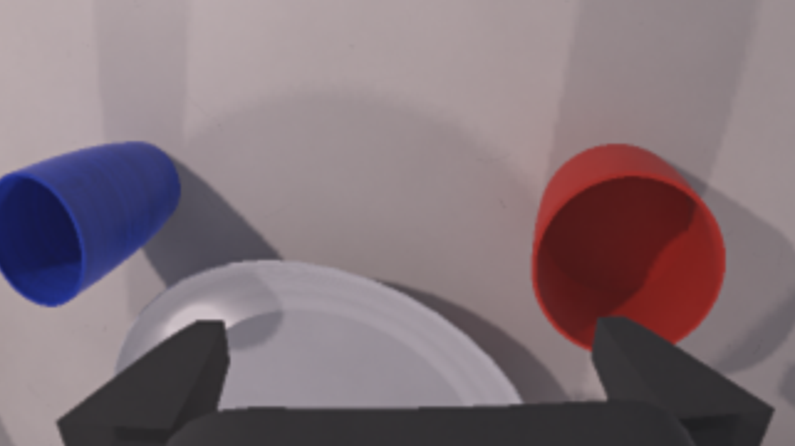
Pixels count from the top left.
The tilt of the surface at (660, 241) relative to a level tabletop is 0°.
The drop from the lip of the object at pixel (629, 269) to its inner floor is 4.9 centimeters.
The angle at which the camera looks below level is 68°.
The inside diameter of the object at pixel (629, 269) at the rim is 6.3 centimeters.
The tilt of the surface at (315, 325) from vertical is 89°.
